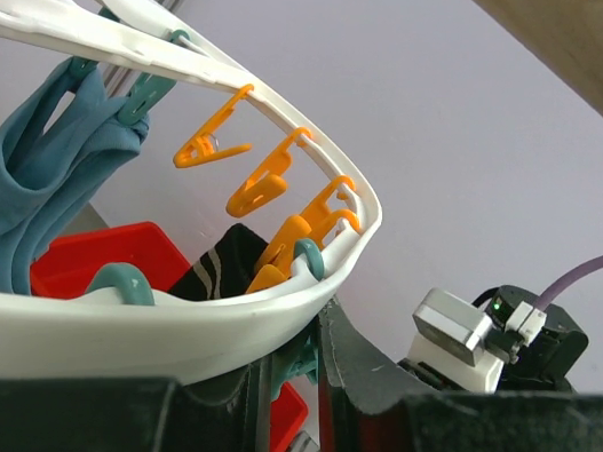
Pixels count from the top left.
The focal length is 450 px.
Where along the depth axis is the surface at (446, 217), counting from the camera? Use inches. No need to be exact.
28 inches
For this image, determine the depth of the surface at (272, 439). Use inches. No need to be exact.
26 inches
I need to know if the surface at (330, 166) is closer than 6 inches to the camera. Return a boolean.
false
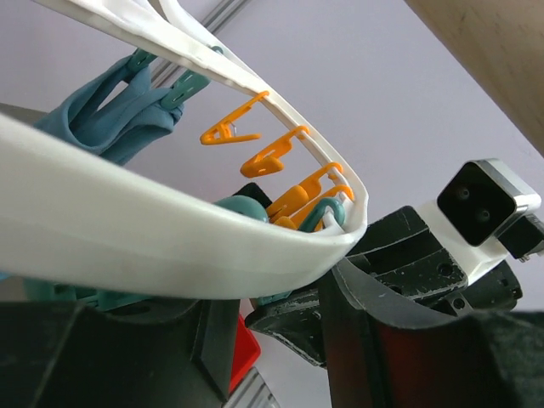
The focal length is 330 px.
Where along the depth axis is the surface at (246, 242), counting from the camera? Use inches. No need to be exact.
3 inches
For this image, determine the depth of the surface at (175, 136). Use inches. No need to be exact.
34 inches
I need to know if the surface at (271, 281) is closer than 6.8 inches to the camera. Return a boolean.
true
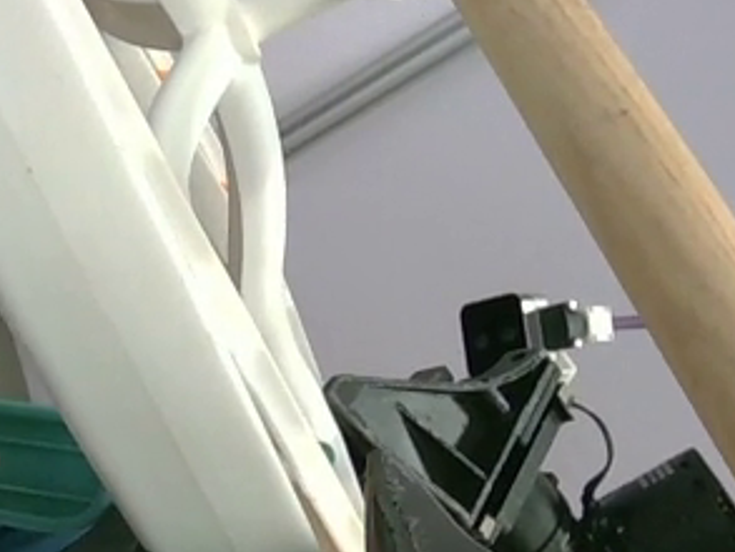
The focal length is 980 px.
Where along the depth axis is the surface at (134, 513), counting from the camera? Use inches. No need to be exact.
4 inches
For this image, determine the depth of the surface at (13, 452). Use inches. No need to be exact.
7 inches
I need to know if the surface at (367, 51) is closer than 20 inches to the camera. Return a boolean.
false
